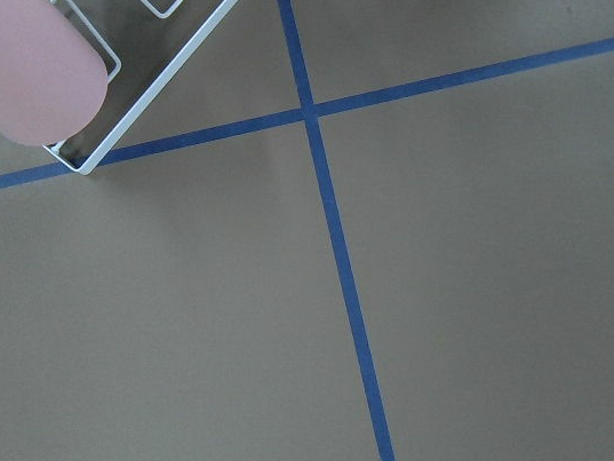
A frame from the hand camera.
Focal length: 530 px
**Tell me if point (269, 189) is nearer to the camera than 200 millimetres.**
no

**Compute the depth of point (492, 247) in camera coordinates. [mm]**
380 millimetres

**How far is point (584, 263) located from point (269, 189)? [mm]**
233 millimetres

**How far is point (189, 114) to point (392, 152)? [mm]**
153 millimetres

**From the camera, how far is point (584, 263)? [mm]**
376 millimetres

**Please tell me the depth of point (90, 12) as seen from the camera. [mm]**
405 millimetres

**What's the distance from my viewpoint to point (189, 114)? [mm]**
397 millimetres

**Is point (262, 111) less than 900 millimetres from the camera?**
yes

